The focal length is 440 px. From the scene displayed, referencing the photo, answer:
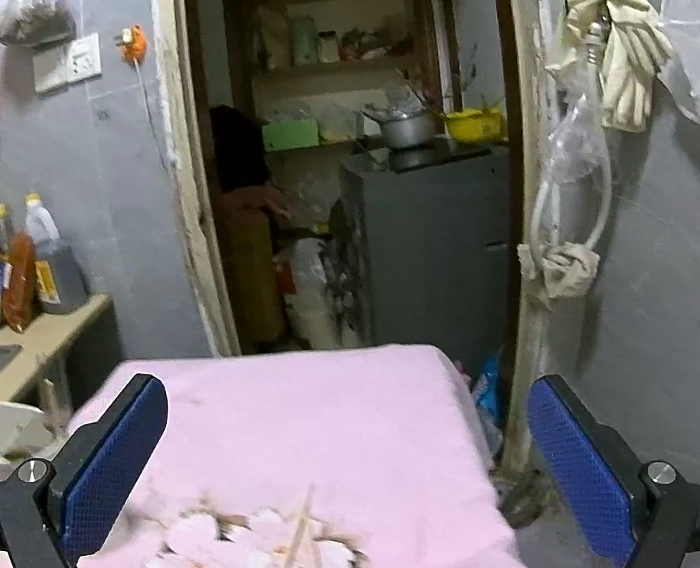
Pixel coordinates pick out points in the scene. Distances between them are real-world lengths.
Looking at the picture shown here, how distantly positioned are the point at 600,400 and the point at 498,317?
0.55m

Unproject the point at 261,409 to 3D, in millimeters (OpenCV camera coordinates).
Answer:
(-103, 147, 486)

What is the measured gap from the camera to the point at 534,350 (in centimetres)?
96.9

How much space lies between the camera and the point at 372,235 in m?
1.21

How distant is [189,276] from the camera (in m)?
0.85

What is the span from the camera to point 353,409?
48.2 cm

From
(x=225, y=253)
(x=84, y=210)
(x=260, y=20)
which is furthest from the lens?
(x=260, y=20)

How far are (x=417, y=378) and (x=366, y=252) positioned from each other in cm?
76.4

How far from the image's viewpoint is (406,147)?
1416mm

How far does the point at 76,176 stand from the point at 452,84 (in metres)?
1.59

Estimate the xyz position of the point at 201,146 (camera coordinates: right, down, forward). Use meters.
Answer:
(-0.301, -0.274, 0.809)

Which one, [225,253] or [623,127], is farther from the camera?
[225,253]

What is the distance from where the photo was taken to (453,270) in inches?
50.51

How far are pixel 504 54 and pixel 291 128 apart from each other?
3.933ft

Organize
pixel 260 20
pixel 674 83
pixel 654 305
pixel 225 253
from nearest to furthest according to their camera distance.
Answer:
1. pixel 674 83
2. pixel 654 305
3. pixel 225 253
4. pixel 260 20

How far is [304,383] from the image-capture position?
52.8cm

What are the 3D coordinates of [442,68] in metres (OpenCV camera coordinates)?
(0.428, -0.979, 1.786)

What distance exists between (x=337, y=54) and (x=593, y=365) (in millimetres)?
1715

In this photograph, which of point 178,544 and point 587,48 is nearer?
point 178,544

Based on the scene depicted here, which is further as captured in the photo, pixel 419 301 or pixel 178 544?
pixel 419 301

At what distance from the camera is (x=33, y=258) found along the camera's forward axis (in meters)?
0.71

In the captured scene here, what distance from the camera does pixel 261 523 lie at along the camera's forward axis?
0.34 metres

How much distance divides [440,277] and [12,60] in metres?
1.28
